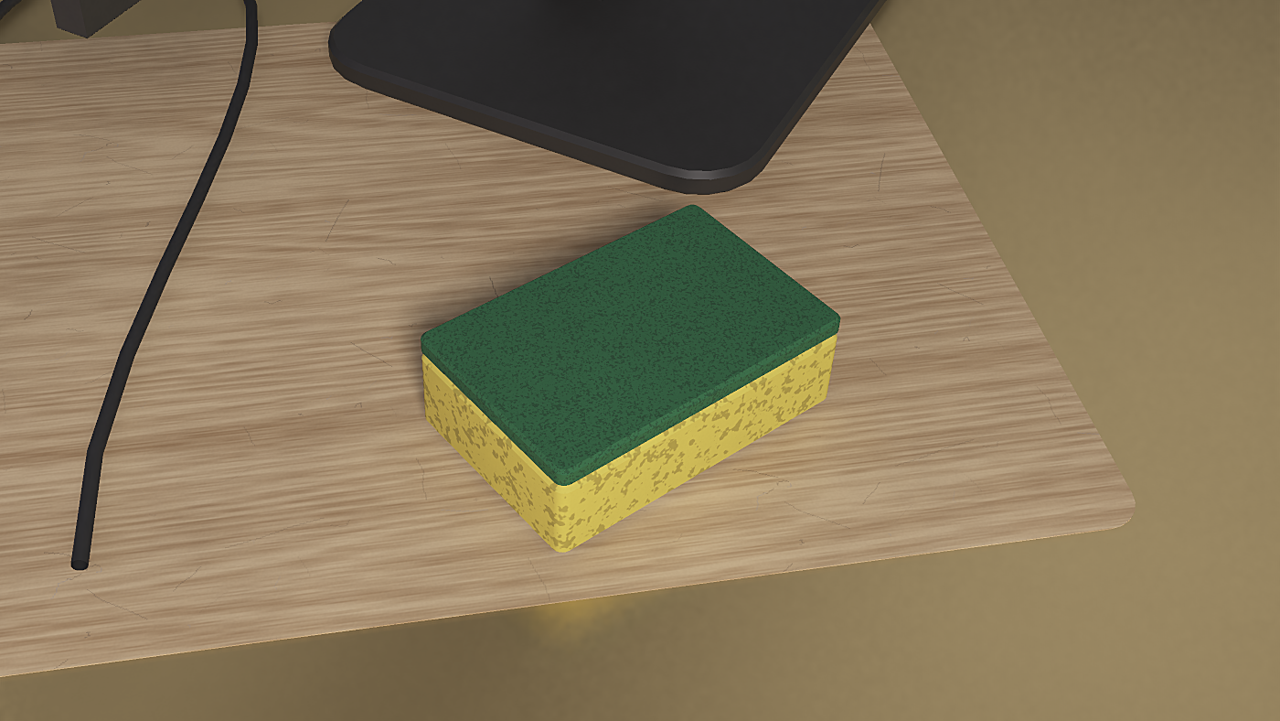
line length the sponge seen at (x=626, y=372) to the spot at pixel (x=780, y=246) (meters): 0.114
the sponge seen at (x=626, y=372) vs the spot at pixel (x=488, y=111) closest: sponge seen at (x=626, y=372)
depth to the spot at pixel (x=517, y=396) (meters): 0.428
